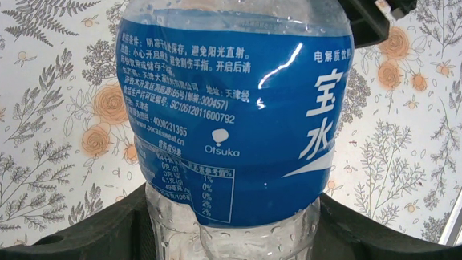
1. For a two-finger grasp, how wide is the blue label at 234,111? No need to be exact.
0.05 metres
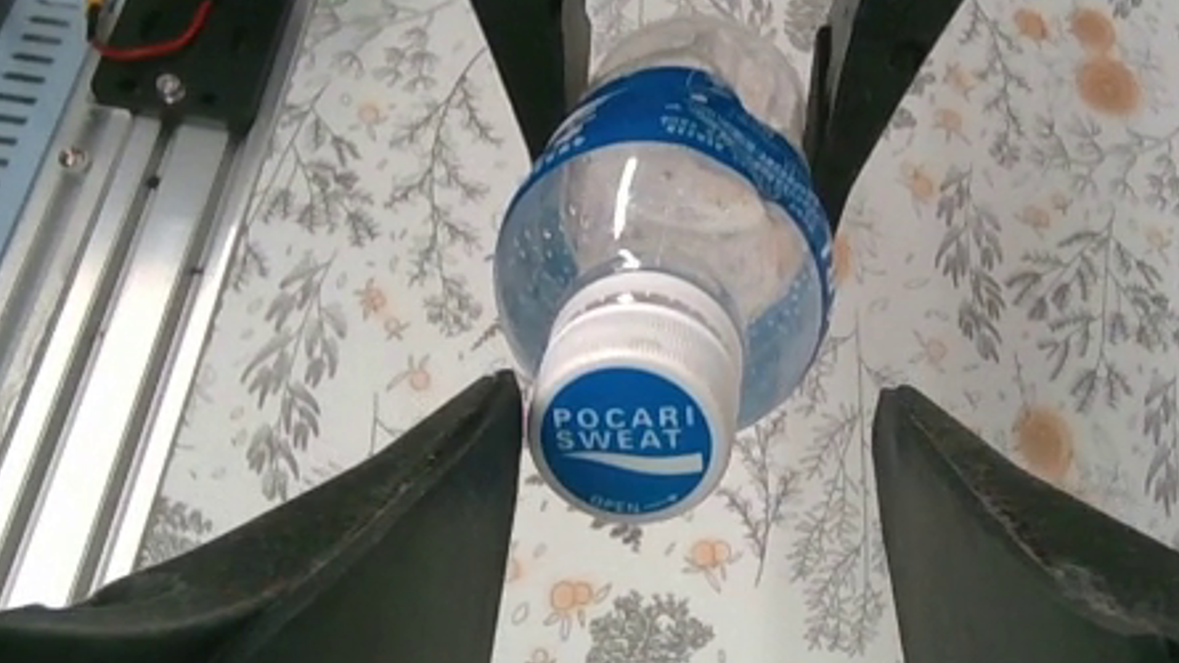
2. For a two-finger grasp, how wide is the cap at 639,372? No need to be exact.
0.03 metres
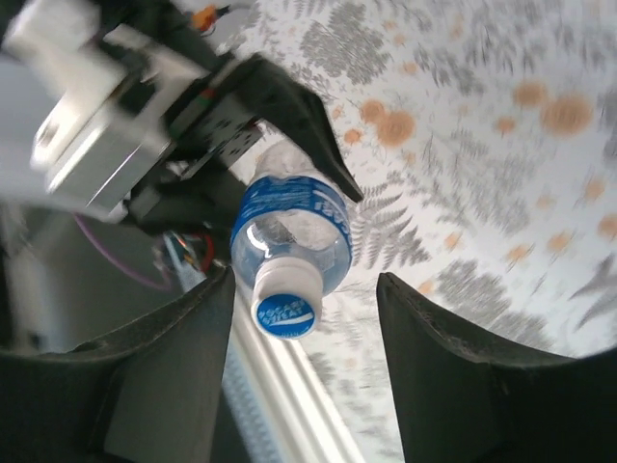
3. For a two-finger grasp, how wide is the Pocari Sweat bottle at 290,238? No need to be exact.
0.06 metres
